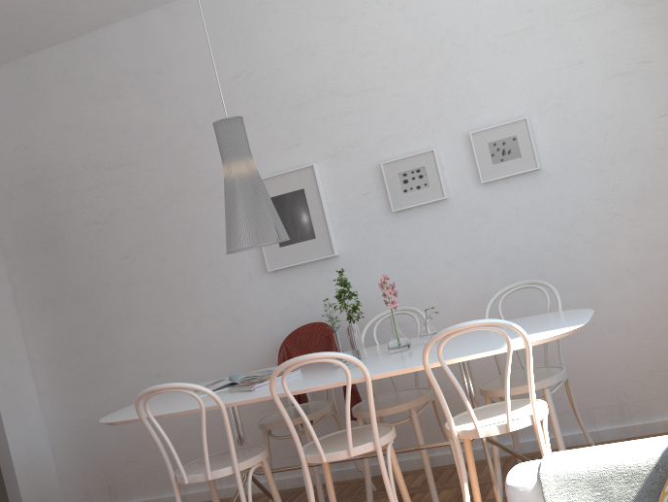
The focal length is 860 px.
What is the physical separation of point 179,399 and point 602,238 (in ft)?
7.28

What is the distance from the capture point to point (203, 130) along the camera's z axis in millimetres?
5064

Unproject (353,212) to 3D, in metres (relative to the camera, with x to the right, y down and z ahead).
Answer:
(0.11, -0.21, 4.76)

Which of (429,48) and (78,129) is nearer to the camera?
(429,48)

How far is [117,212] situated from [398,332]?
2.29 metres

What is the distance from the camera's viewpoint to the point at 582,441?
4386mm

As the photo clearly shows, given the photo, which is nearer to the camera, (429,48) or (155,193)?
(429,48)

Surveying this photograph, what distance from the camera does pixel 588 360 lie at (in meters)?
4.35

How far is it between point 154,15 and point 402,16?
1.52 m

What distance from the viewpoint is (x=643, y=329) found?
4.24 meters

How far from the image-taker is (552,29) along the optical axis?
4.29 meters

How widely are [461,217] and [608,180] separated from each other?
2.57 ft

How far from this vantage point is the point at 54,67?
17.7ft

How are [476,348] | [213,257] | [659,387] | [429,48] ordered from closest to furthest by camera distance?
[476,348] < [659,387] < [429,48] < [213,257]

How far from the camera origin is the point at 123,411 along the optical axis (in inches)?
163

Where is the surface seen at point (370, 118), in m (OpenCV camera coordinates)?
(0.20, -0.72, 4.68)

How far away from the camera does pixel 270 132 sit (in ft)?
16.1

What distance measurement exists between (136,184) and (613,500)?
387 cm

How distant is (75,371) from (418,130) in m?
2.68

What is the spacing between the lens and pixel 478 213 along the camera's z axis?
4505 mm

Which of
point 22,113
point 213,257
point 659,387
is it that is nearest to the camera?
point 659,387

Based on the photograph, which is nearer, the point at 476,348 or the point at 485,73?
the point at 476,348

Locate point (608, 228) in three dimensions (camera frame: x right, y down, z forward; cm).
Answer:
(139, -11, 427)
